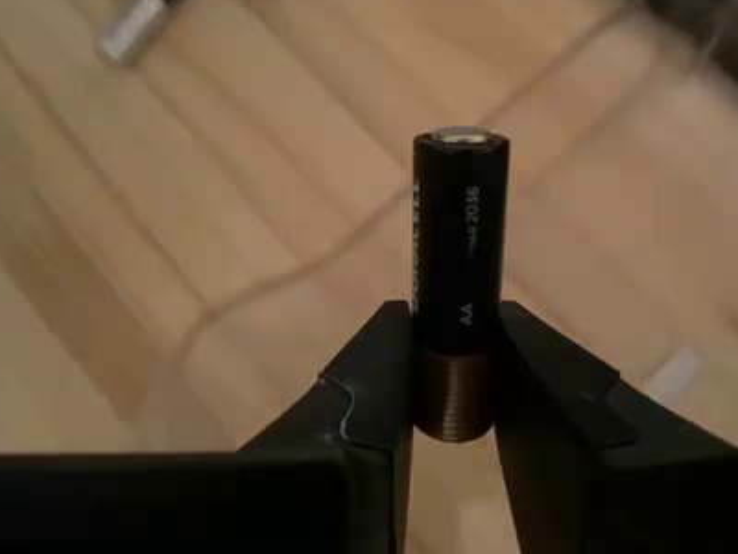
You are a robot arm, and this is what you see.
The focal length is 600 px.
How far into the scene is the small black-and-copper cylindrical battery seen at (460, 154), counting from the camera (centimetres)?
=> 8.3cm
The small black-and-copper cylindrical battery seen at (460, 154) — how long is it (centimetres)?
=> 4.8cm
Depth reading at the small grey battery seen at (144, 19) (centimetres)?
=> 26.2cm
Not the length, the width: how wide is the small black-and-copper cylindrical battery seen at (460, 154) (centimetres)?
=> 1.3cm
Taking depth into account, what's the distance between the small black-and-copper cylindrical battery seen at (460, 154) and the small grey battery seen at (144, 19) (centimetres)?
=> 22.8cm
